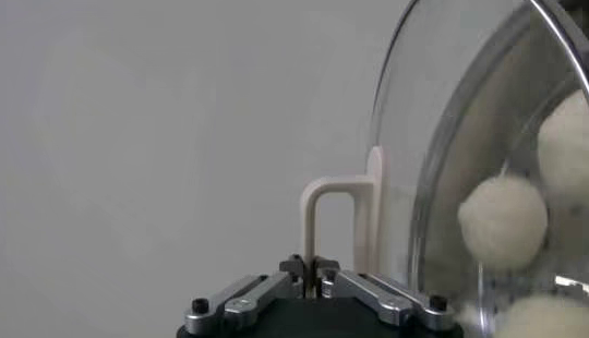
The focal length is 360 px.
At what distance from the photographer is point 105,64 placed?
557 millimetres

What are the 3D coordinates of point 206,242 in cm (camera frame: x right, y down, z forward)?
(-13.7, 11.5, 55.3)

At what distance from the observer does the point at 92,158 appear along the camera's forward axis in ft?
1.840

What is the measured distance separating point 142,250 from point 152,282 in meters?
0.055

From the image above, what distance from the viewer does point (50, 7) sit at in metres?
0.556

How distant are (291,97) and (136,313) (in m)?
0.423

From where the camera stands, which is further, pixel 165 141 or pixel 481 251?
pixel 165 141

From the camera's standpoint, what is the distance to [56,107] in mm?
560

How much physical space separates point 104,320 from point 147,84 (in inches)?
15.16

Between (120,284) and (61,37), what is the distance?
0.400m

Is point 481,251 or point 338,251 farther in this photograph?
point 338,251

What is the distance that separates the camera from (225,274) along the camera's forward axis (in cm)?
55.7

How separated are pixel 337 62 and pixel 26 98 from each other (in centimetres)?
49.3

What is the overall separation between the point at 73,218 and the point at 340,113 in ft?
1.495

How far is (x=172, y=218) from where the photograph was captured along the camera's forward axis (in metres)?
0.557

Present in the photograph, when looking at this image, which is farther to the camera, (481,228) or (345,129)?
(345,129)

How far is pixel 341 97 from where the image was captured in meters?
0.549

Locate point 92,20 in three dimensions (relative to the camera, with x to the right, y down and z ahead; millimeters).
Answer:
(-315, -231, 555)

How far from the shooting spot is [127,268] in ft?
1.848

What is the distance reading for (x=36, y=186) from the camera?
0.565 metres

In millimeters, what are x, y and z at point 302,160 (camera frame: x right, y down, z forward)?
(12, -12, 551)
